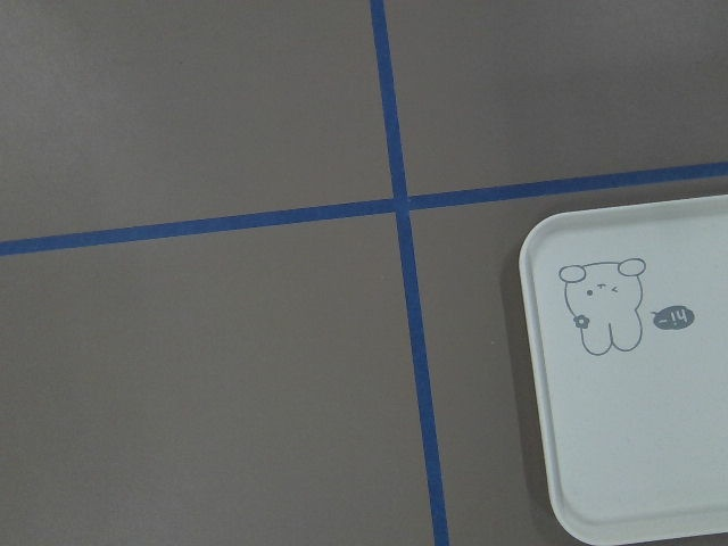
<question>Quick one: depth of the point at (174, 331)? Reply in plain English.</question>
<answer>About 36.6 cm.</answer>
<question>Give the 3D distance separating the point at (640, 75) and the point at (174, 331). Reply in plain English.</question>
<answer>It comes to 37.4 cm.</answer>
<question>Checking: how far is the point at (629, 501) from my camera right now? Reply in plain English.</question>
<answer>Close to 35.5 cm.</answer>
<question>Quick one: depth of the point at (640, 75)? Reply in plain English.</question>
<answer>37.4 cm.</answer>
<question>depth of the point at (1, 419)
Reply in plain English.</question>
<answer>About 36.4 cm from the camera.</answer>
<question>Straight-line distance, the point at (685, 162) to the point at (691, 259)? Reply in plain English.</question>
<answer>approx 6.9 cm</answer>
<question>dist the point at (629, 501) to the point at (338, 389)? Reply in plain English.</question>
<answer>Approximately 21.0 cm.</answer>
